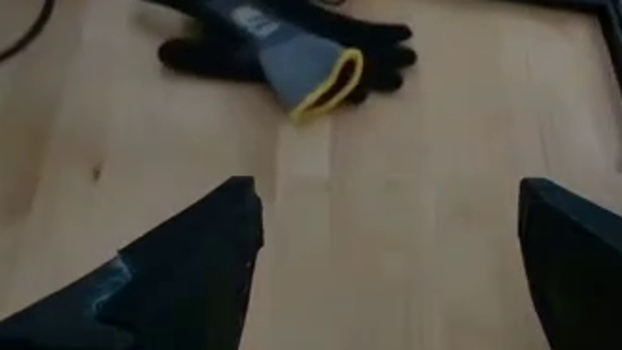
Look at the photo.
- Checking: how far is the black work glove seen at (214, 55) from my camera right now? Use cm.
- Somewhere near 51 cm.
- sideways move needed to align with the black work glove seen at (214, 55)? Use cm.
- Roughly 11 cm left.
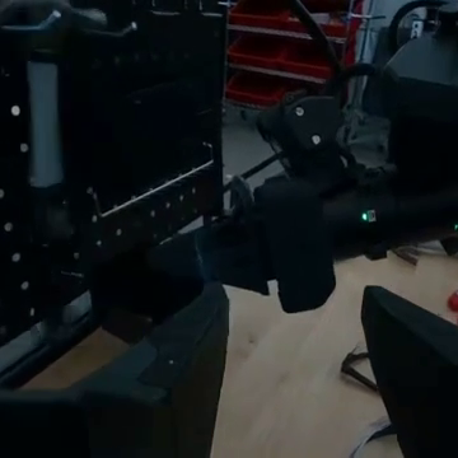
- Checking: how far is the grey shaft seen at (46, 171) from my camera right now? Use cm.
- Somewhere near 39 cm.
- sideways move needed to align with the grey shaft seen at (46, 171)? Use cm.
- Roughly 21 cm left.
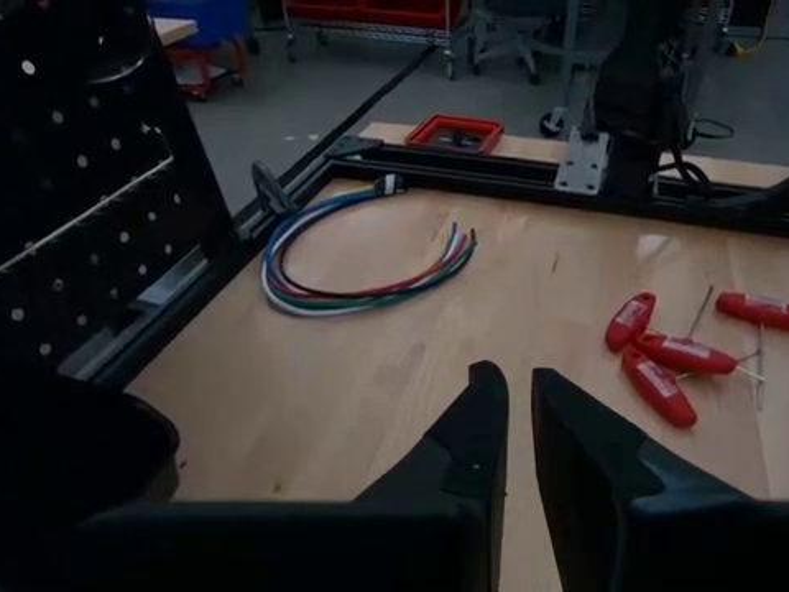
- Checking: how far is the peg board seen at (64, 115) from my camera right now? Use cm.
- Somewhere near 36 cm.
- sideways move needed to align with the peg board seen at (64, 115)? Use cm.
- Roughly 29 cm left.
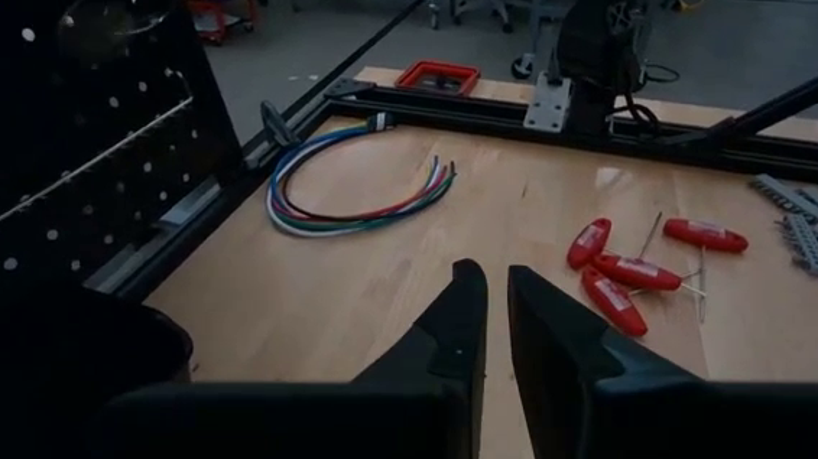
- Checking: how far is the peg board seen at (71, 101) from my camera right now? Use cm.
- Somewhere near 35 cm.
- sideways move needed to align with the peg board seen at (71, 101)? Use cm.
- Roughly 30 cm left.
